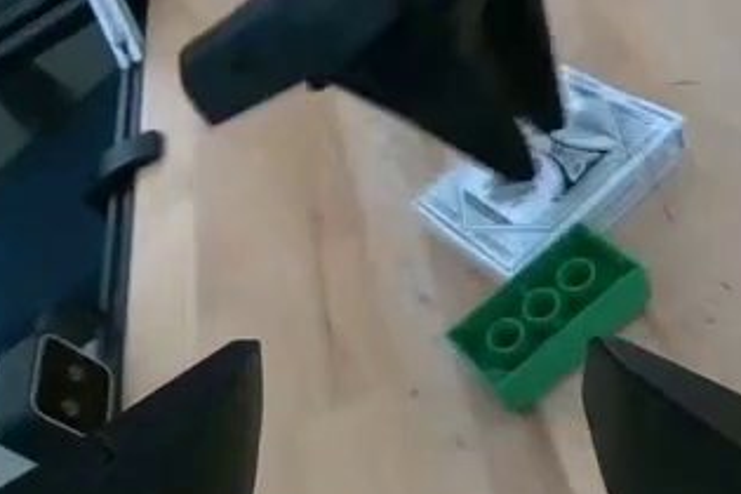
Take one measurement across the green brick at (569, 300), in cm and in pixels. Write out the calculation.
Actual size ≈ 6.3 cm
Endpoints: (482, 375), (624, 255)
Apparent size = sqrt((624 - 482)^2 + (375 - 255)^2) = 186 px
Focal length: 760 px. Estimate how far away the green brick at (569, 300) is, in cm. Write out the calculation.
Distance from the camera = focal length * actual size / apparent size = 760 * 6.3 / 186 = 25.7 cm
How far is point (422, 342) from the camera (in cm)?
30.0
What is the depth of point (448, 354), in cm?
29.1
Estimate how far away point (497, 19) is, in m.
0.260
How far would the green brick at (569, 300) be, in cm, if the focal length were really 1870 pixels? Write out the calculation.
Distance from the camera = focal length * actual size / apparent size = 1870 * 6.3 / 186 = 63.3 cm
